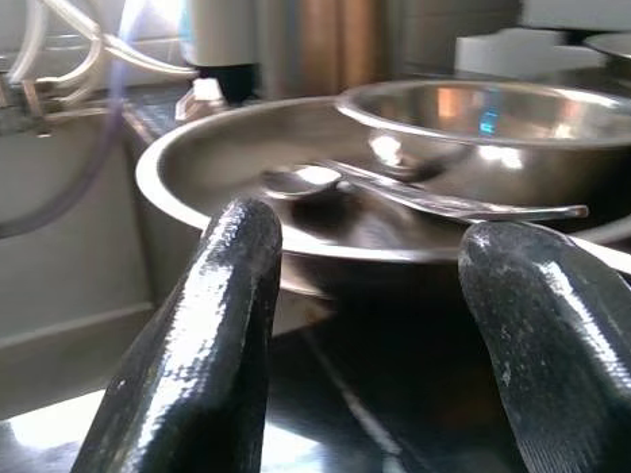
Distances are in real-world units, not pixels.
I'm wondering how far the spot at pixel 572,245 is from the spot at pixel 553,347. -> About 18mm apart.
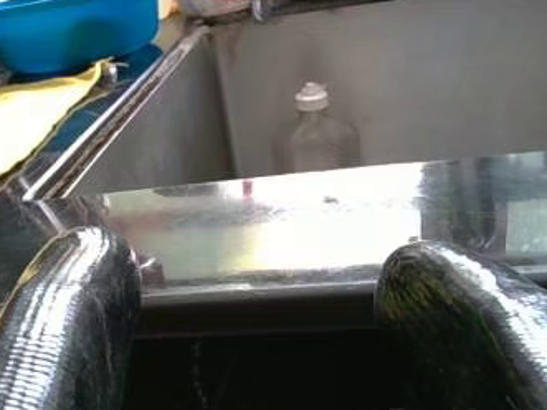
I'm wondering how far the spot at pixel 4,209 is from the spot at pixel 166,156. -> About 202mm apart.
